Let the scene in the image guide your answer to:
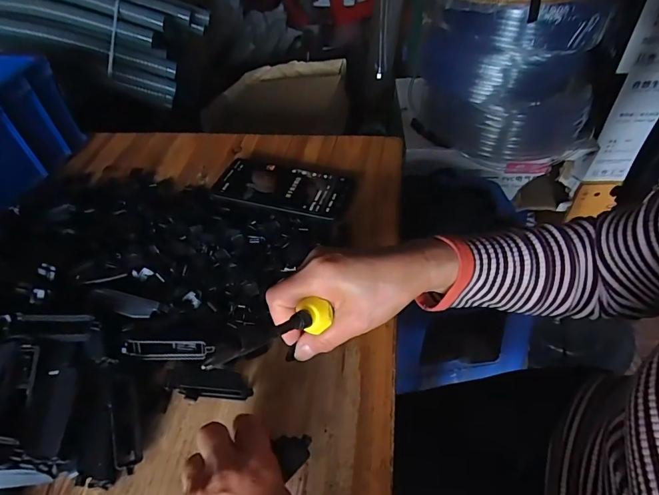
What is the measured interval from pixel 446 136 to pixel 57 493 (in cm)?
87.9

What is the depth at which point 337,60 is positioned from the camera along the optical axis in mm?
1171

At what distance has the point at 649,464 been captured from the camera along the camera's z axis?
0.670 feet

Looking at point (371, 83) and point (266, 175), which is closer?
point (266, 175)

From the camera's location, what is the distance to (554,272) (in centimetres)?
32.8

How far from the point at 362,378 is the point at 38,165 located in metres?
0.518

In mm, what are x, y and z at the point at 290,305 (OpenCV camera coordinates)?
(-28, 41, 284)

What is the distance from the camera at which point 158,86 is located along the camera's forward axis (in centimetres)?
81.4

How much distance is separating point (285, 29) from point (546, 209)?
1.525m

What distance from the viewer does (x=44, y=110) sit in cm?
54.3

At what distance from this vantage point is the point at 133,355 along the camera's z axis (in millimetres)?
338

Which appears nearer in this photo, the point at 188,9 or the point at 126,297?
the point at 126,297

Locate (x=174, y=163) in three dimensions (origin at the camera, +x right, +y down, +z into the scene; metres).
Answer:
(-0.213, -0.115, 0.553)

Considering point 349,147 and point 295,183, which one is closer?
point 295,183

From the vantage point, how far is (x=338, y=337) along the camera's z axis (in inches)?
11.31

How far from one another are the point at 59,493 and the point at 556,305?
420 mm

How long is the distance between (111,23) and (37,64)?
311mm

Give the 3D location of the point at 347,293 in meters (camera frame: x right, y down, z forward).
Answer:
(0.012, 0.032, 0.280)

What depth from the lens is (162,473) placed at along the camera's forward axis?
29.9 centimetres

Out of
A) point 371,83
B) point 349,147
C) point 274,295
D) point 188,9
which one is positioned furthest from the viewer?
point 371,83

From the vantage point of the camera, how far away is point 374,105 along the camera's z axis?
114.1 cm

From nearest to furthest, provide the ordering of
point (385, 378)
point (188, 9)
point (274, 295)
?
1. point (274, 295)
2. point (385, 378)
3. point (188, 9)

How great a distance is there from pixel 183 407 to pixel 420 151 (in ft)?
2.474
